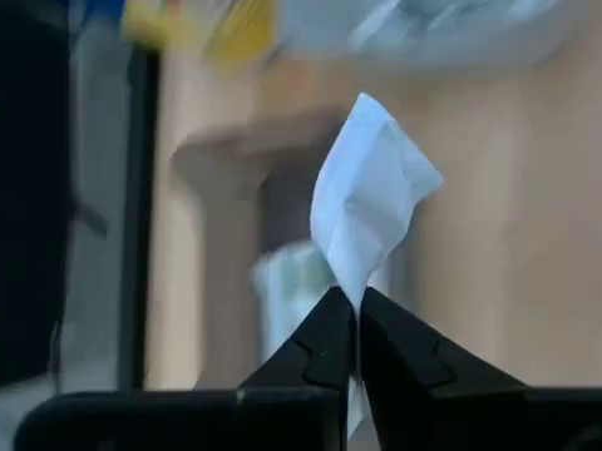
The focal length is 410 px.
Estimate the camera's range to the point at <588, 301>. About 0.203 metres.
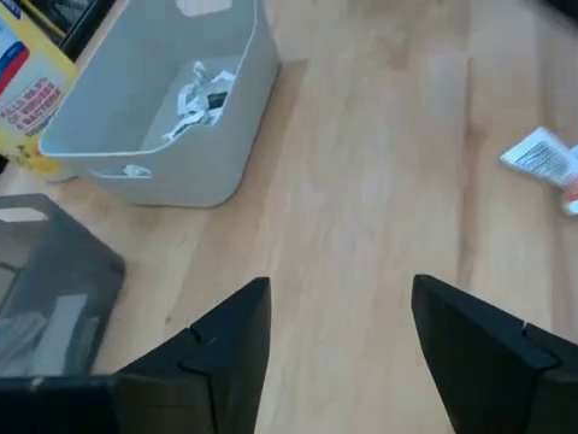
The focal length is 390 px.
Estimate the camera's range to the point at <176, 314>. About 0.277 metres.
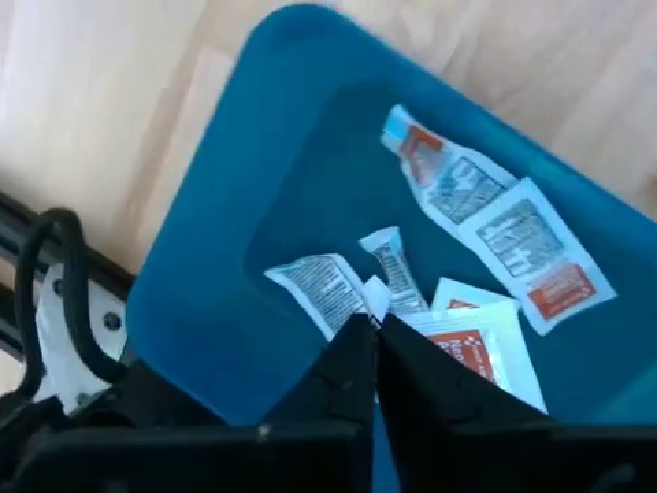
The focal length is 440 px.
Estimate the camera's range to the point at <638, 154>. About 0.153 metres.
